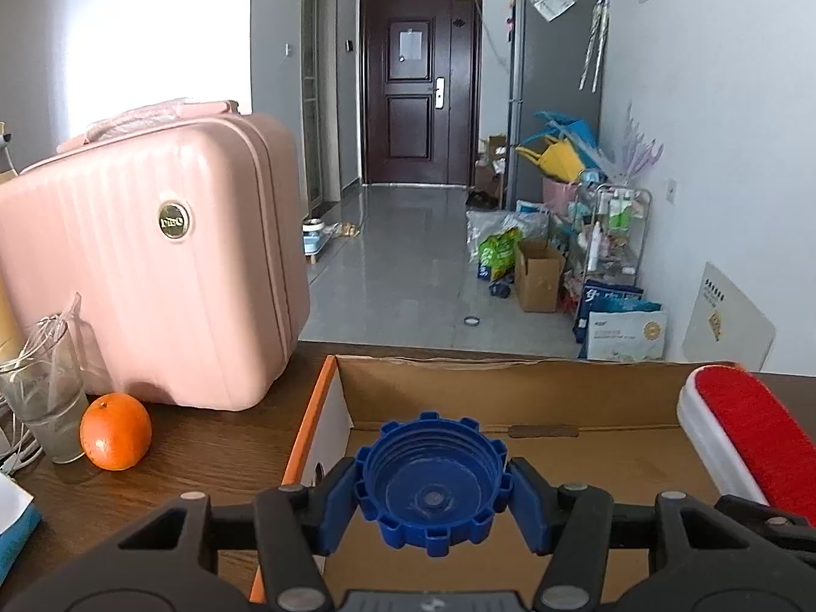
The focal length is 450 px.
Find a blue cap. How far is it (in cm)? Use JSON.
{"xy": [432, 482], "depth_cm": 14.7}
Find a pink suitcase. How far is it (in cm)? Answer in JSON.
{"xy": [167, 215], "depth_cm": 25.0}
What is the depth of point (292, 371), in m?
0.412
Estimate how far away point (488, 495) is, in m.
0.140
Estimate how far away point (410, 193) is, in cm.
411.5
